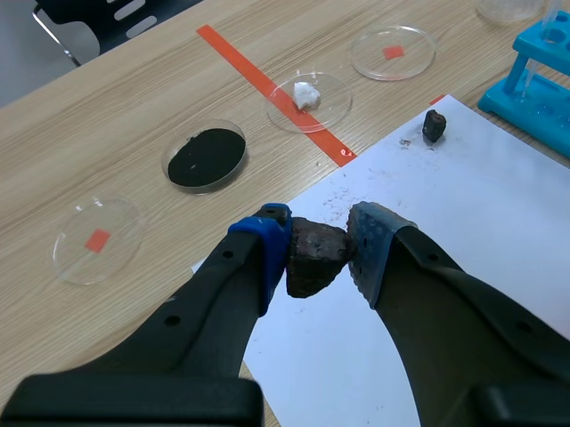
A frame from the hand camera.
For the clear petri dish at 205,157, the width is 9 cm.
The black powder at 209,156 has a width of 8 cm.
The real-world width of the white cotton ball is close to 3 cm.
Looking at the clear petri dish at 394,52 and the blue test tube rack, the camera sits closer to the blue test tube rack.
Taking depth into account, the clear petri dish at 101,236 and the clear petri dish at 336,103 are 27 cm apart.
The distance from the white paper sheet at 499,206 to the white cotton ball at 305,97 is 21 cm.
